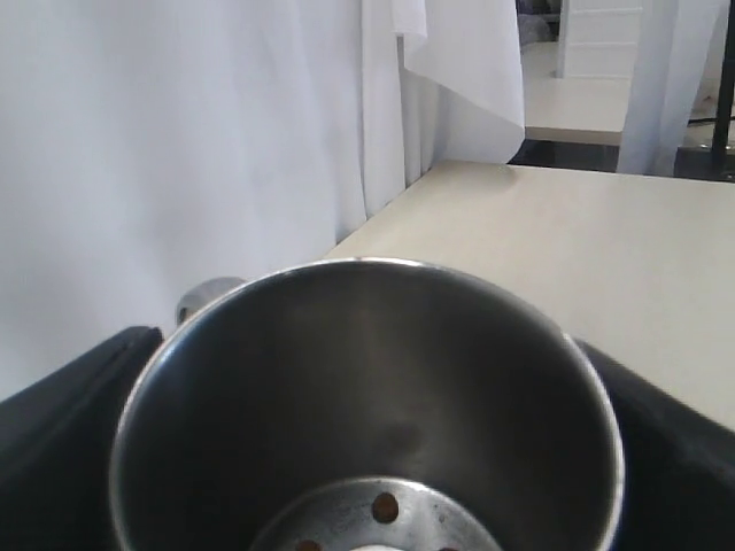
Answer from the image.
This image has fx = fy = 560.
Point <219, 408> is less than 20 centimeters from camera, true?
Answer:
yes
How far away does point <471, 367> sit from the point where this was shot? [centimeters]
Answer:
11.1 centimeters
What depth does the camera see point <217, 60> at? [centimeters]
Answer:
41.9 centimeters
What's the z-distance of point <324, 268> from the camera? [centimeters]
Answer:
11.3 centimeters
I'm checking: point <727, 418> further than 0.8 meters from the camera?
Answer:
no
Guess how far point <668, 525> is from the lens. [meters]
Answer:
0.077 meters
